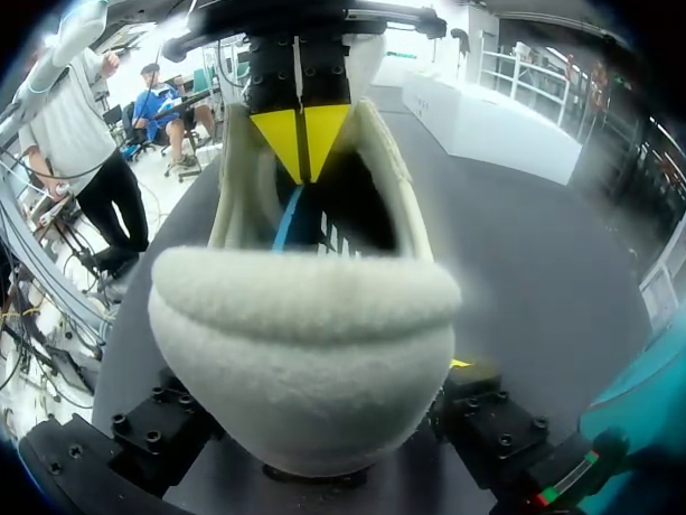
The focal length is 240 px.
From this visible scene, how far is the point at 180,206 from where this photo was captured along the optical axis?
0.764 feet

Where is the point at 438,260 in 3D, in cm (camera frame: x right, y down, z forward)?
(7.4, 0.2, 17.3)

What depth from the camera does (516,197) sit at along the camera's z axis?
24.0 cm

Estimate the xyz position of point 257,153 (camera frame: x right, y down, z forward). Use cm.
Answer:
(-4.0, -4.9, 9.9)

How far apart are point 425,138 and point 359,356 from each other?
1.312 feet

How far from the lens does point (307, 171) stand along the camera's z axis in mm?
101

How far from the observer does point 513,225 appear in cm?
20.4

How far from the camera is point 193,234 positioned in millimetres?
197

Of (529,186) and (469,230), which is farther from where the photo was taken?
(529,186)

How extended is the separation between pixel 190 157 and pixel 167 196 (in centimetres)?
51.9

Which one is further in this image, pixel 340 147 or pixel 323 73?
pixel 340 147

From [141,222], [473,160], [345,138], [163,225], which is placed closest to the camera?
[345,138]

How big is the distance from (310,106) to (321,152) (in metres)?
0.022

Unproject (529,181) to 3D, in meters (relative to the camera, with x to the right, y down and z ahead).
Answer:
(0.299, -0.122, 0.275)

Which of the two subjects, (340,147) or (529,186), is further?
(529,186)

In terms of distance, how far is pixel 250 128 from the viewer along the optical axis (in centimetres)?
8.9

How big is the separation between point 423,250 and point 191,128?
2390mm

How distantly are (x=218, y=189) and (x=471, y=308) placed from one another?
0.284 metres

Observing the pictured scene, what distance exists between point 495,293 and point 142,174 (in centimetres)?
358.0

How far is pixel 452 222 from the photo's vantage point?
0.665 ft

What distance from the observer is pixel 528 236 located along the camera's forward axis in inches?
7.61

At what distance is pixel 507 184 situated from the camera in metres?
0.261

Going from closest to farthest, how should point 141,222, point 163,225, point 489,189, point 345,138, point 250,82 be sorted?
point 250,82 → point 345,138 → point 163,225 → point 489,189 → point 141,222
